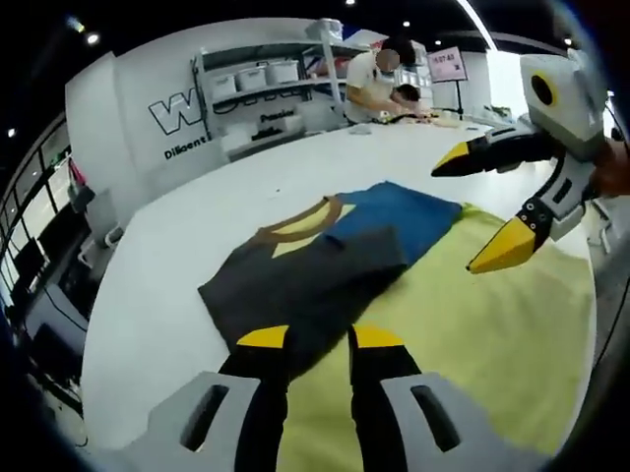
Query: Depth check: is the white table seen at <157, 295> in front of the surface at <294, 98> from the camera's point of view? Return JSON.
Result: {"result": true}
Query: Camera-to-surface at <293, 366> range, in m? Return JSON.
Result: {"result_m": 0.131}
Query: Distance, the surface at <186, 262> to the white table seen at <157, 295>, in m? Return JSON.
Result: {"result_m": 0.072}
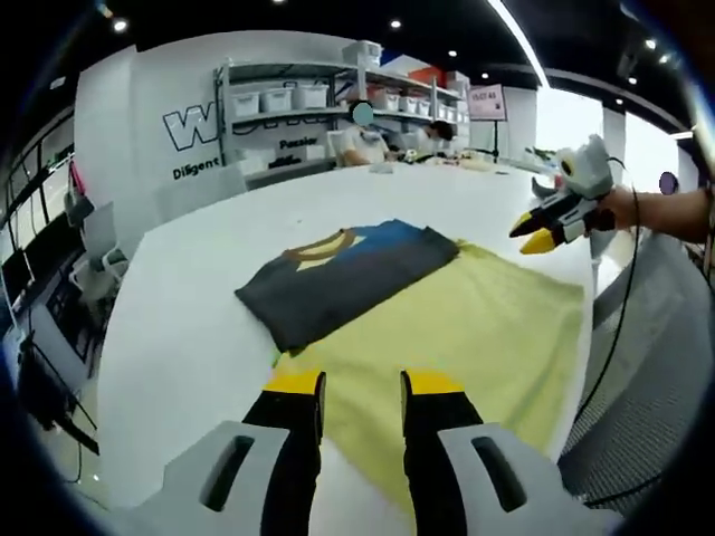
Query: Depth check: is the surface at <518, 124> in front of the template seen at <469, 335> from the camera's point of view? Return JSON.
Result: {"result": false}
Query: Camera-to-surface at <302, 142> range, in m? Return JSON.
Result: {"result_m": 2.638}
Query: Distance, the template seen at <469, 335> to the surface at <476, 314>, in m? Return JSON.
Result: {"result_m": 0.036}
